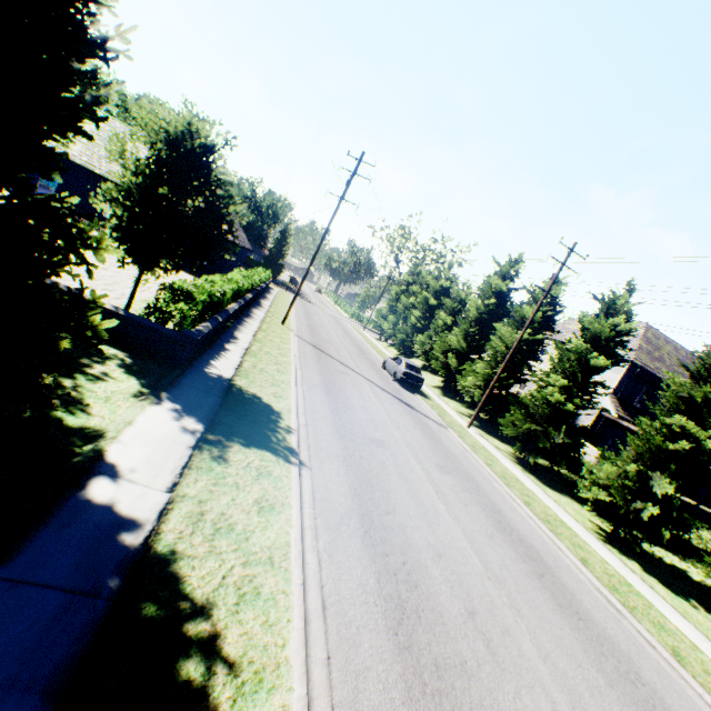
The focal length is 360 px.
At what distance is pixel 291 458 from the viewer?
7961 mm

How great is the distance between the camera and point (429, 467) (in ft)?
39.4

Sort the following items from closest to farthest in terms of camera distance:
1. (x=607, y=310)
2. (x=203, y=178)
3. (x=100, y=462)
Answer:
(x=100, y=462) < (x=203, y=178) < (x=607, y=310)

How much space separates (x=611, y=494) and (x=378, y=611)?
13.0 m

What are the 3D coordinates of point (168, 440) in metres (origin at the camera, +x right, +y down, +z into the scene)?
(-3.40, 1.54, 6.45)

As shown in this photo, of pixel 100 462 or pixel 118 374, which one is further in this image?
pixel 118 374

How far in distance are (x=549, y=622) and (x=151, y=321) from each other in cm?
1152

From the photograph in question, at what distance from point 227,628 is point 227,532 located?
4.53ft

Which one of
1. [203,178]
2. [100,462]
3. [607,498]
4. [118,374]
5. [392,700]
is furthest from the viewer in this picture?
[607,498]

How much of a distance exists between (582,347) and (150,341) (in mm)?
19302

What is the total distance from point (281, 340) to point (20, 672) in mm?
16664

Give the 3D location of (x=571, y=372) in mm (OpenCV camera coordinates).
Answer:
(11264, 898, 18531)

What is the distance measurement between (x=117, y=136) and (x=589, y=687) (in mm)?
15104

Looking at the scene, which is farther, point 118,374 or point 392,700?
point 118,374

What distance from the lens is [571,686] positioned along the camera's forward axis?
18.7 ft

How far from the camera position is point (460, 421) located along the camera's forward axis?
22094 mm

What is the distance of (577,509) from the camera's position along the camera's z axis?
16.1 metres

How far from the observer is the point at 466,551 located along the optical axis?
801 centimetres

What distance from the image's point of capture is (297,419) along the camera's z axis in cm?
1016

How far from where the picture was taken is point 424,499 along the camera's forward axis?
375 inches

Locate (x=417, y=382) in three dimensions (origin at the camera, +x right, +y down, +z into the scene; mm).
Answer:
(4211, 1859, 24281)

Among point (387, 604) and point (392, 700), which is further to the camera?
point (387, 604)

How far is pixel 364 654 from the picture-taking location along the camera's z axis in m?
4.50
